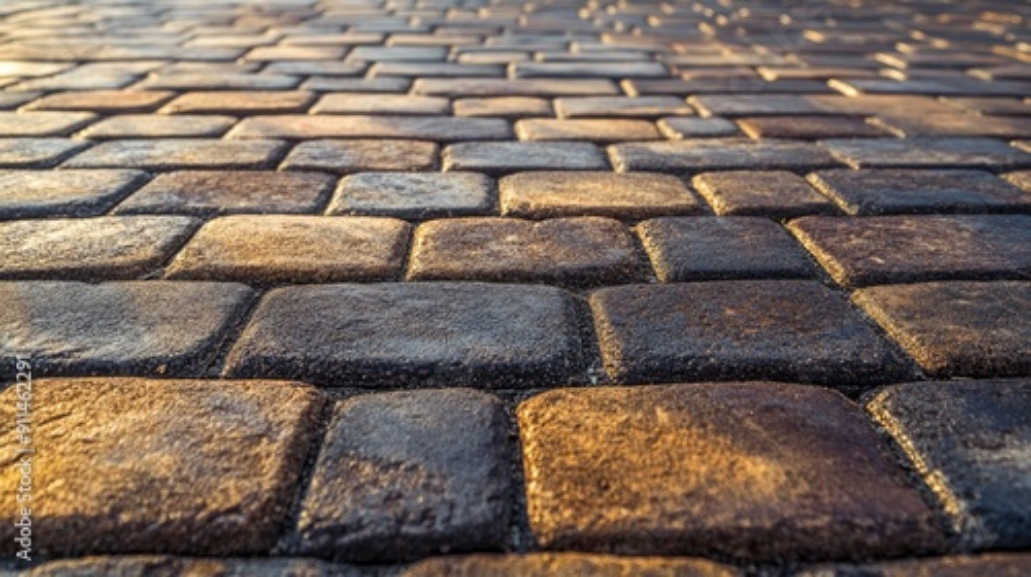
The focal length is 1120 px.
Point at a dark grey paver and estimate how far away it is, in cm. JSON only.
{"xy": [409, 477], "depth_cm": 54.2}
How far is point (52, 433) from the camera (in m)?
0.573
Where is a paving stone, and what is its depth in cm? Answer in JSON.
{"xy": [716, 474], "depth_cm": 54.6}
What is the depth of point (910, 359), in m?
0.654
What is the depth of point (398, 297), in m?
0.722
